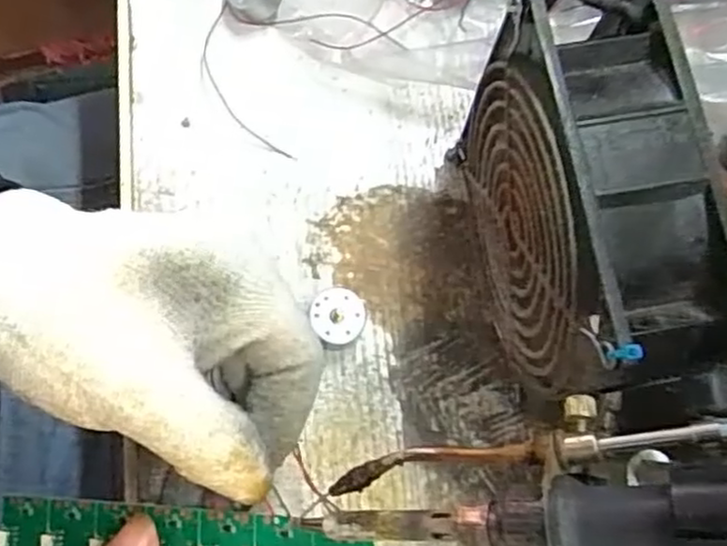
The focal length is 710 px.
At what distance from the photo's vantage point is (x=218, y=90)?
0.325 meters

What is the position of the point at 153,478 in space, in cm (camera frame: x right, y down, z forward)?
(-7.4, 7.2, 24.6)

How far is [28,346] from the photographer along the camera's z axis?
0.195 meters

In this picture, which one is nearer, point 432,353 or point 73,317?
point 73,317

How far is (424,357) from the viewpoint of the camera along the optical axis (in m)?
0.305

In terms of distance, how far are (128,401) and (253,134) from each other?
0.530ft

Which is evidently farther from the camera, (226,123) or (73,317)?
(226,123)

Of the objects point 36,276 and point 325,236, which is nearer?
point 36,276

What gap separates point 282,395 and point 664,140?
0.136 m

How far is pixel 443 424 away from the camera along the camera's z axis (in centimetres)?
29.9

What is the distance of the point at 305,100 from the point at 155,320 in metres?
0.160

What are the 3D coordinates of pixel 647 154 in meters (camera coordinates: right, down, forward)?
(0.078, -0.033, 0.200)

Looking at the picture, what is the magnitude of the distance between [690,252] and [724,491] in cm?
7.3

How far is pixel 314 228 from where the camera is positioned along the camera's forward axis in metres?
0.315

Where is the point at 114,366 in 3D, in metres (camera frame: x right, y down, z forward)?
(-0.069, 0.026, 0.196)

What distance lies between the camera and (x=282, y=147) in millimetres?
323

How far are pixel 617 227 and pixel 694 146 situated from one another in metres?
0.031

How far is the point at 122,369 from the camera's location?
0.644 feet

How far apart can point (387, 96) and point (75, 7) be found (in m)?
0.415

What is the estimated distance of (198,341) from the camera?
8.45 inches

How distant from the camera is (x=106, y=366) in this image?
0.196 m
